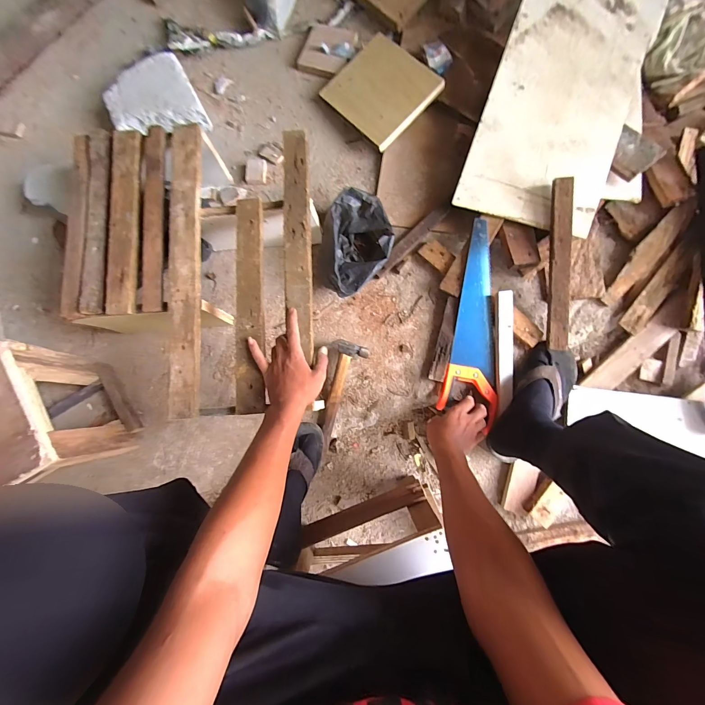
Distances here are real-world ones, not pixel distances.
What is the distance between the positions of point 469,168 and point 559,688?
0.781 m

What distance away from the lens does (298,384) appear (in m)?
0.500

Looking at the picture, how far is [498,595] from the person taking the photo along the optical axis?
0.988ft

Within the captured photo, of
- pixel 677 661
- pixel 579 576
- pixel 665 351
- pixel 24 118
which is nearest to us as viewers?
pixel 677 661

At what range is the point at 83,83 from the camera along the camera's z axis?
86.2 cm

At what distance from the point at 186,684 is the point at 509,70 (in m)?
1.016

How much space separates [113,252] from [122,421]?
333 millimetres

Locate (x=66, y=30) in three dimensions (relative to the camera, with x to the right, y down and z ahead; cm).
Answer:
(-75.1, -84.5, 86.2)

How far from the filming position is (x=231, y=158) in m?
0.802

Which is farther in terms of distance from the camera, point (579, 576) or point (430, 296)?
point (430, 296)

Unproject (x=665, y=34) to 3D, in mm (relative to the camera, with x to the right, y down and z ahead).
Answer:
(640, -650, 672)

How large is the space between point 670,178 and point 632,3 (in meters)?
0.341

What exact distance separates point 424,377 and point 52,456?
654 mm

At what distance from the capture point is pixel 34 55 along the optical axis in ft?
2.790

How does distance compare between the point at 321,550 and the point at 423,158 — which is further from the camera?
the point at 423,158

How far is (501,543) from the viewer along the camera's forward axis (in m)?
0.343

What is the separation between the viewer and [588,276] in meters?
0.691

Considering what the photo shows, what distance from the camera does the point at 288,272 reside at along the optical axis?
566mm

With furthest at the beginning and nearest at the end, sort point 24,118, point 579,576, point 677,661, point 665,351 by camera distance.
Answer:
point 24,118 > point 665,351 > point 579,576 > point 677,661

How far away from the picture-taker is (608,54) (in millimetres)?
646

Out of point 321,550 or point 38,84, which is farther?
point 38,84

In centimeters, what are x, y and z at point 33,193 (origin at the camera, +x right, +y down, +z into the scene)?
(-71.0, -35.4, 73.1)

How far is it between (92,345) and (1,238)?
37.2 centimetres
